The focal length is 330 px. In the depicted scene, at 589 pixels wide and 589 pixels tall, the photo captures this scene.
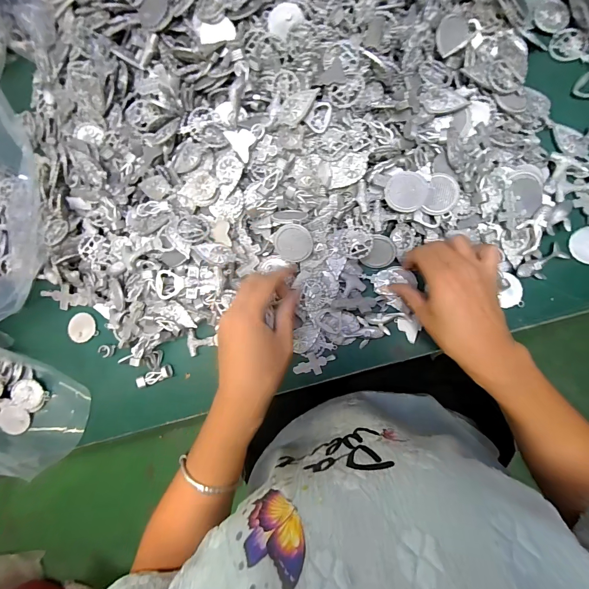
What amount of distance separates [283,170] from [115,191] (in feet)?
0.632

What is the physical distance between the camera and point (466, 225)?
0.332m

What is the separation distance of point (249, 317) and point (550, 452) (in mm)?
273

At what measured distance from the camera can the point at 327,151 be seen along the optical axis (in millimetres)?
340

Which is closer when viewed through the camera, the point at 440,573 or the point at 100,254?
the point at 440,573

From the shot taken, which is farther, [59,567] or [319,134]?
[59,567]

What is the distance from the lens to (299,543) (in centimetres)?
18.5

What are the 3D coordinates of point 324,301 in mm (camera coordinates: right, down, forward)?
(32, 8, 347)

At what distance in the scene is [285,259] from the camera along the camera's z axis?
351mm

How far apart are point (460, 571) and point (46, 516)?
5.120ft

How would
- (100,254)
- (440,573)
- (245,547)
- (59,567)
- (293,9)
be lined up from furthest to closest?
(59,567), (100,254), (293,9), (245,547), (440,573)

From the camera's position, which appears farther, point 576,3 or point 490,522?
point 576,3

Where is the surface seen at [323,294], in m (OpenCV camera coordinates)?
(0.031, 0.000, 0.346)

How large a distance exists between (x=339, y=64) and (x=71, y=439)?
527 millimetres

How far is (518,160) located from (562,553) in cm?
32.9

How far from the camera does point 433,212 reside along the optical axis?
32.9 cm

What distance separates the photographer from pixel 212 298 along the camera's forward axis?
35.7cm

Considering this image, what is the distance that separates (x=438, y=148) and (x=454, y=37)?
0.114 meters

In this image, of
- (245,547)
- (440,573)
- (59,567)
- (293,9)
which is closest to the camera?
(440,573)

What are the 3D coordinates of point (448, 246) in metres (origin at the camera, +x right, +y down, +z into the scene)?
(0.142, -0.044, 0.305)

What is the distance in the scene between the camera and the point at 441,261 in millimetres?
288

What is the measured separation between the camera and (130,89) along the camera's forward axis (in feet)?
1.249

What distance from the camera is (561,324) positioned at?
0.939 m
